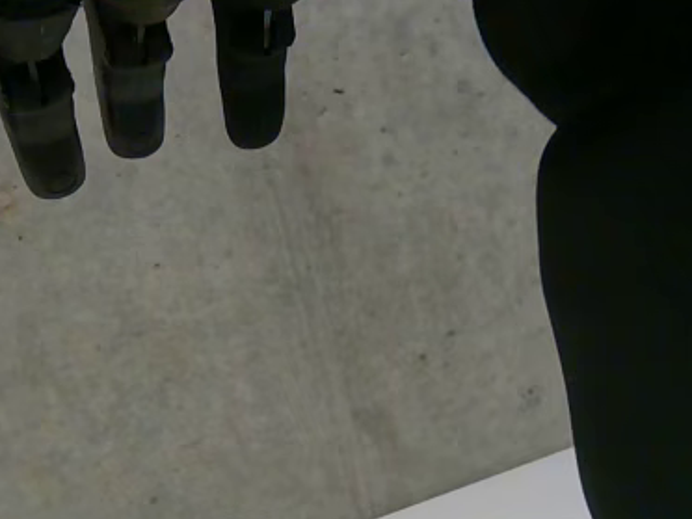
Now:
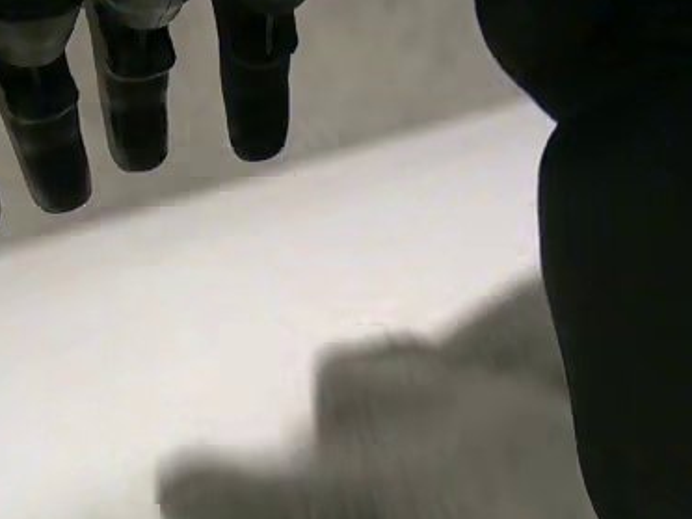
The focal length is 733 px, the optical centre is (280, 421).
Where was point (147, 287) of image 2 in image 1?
out of view
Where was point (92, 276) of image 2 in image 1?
out of view
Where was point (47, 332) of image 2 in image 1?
out of view
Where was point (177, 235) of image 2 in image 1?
out of view
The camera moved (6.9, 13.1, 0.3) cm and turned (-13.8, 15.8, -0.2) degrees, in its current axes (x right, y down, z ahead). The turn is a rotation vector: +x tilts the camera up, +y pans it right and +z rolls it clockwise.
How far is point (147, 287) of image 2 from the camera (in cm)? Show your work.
Match in image 1: out of view, so can't triangulate
Estimated depth ~ 63.9 cm
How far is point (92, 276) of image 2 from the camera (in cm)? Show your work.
Match in image 1: out of view, so can't triangulate
Estimated depth ~ 66.6 cm
